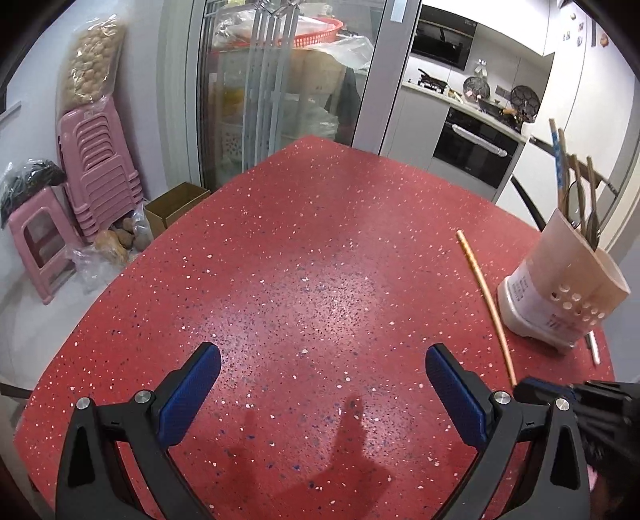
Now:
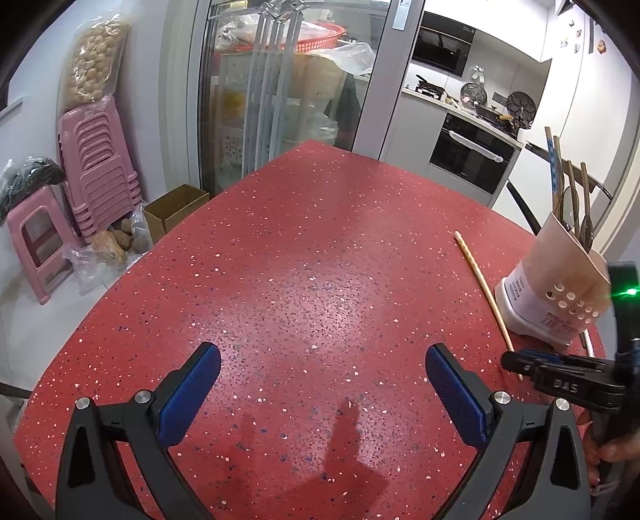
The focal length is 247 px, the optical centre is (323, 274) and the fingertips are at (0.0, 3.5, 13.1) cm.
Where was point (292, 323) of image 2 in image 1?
[283, 326]
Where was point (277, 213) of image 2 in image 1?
[271, 211]
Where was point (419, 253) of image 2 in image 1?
[418, 251]
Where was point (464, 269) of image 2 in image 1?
[466, 267]
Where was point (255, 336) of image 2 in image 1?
[244, 340]
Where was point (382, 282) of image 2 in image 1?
[378, 282]
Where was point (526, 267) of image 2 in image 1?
[530, 265]
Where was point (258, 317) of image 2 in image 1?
[248, 320]
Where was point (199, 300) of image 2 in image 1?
[189, 303]
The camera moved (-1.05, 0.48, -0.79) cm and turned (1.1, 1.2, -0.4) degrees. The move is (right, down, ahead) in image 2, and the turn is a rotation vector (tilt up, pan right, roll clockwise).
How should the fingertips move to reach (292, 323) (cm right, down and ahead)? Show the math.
Match in image 1: (283, 326)
Lens distortion: small
Without the rotation = (283, 326) rotated by (-1.1, -1.2, 0.4) degrees = (277, 331)
Disparity in x = 277 - 292 = -15 px
Pixels from centre = 277 - 323 = -46 px
Depth = (focal length * move right - pixels from centre * move ahead) / disparity = (247 * (-1.05) - (-46) * (-0.79)) / (-15) = (-259.35 - 36.34) / (-15) = -295.69 / (-15) = 19.7 cm
Right of the camera = (x - centre x) * depth / focal length = (292 - 323) * 19.7 / 247 = -2.5 cm
Down from the camera = (y - centre y) * depth / focal length = (323 - 274) * 19.7 / 247 = 3.9 cm
Offset = (right, down, depth) - fingertips = (-2.5, 3.9, 19.7) - (0.0, 3.5, 13.1) = (-2.5, 0.4, 6.6) cm
Is that point where the fingertips would close? no
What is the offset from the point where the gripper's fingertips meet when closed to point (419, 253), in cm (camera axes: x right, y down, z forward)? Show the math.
Match in image 1: (418, 251)
Lens distortion: small
Without the rotation = (418, 251) rotated by (-1.1, -1.2, 0.4) degrees = (412, 257)
Disparity in x = 412 - 419 = -7 px, too small to triangulate
Depth: about 28.9 cm
Right of the camera: about 11.9 cm
Down from the camera: about -2.6 cm
Offset = (right, down, depth) - fingertips = (11.9, -2.6, 28.9) - (0.0, 3.5, 13.1) = (11.9, -6.1, 15.8) cm
Is that point where the fingertips would close? no
